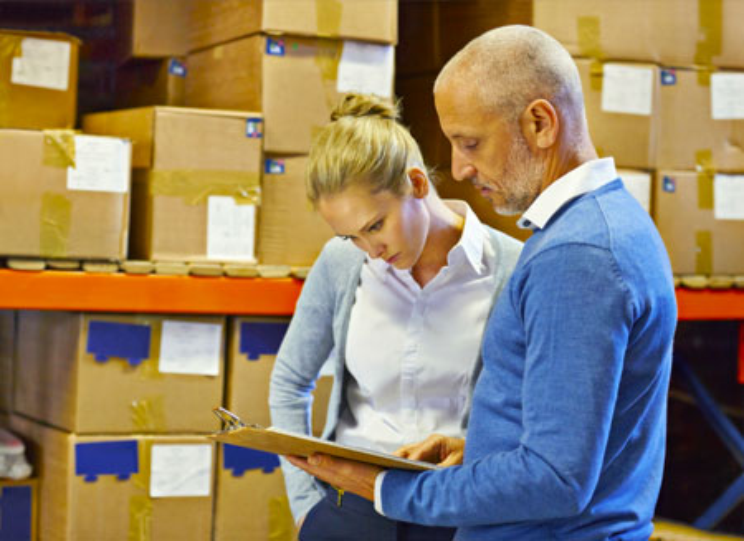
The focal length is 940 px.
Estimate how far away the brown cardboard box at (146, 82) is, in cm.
322.3
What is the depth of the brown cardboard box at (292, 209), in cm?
285.4
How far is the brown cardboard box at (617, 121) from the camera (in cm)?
307.2
